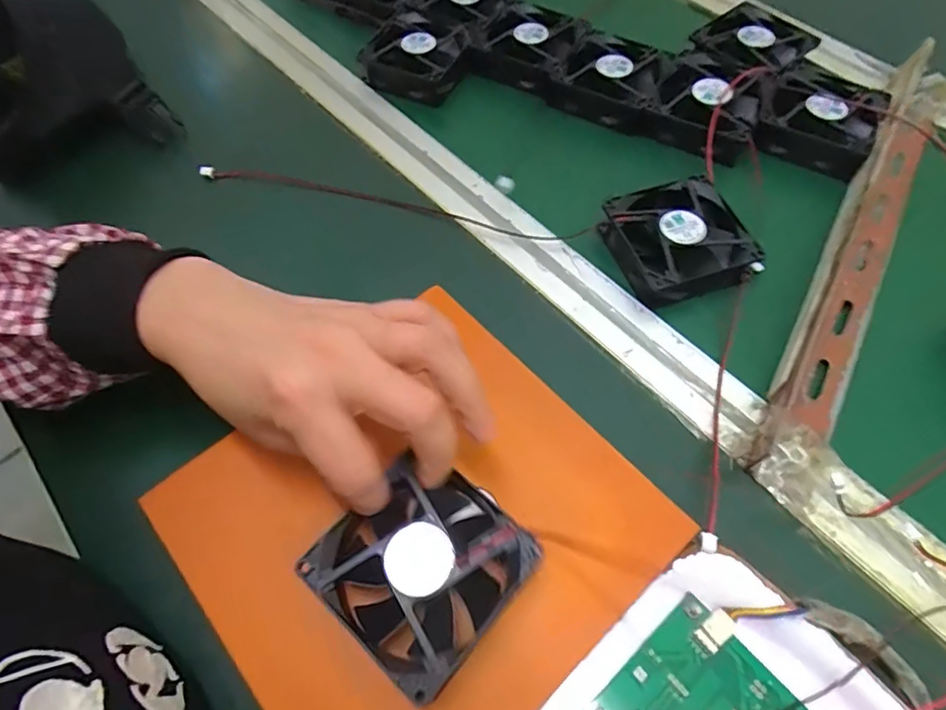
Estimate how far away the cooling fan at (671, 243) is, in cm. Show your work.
Endpoints: (614, 260), (742, 222)
Real span ≈ 9.1 cm
Span in pixels = √((742 − 614)² + (260 − 222)²) = 134 px
Focal length ≈ 540 px
Depth = focal length × real span / span in pixels = 540 × 9.1 / 134 = 36.7 cm
